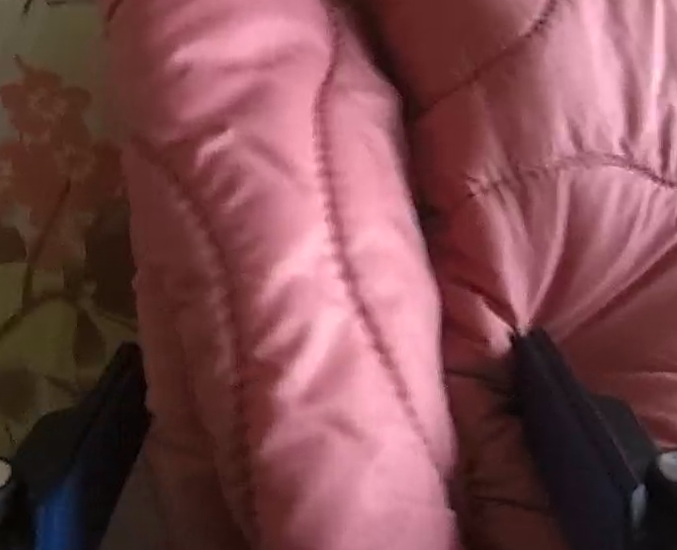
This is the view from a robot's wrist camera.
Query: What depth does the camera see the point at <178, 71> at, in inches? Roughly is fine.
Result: 3 in
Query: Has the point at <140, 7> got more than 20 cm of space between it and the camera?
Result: no
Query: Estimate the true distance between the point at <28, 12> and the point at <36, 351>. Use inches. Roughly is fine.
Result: 4 in
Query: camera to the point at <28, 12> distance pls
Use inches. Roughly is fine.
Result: 6 in
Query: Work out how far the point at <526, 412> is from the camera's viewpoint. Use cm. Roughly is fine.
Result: 10 cm
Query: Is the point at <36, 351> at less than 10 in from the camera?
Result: yes
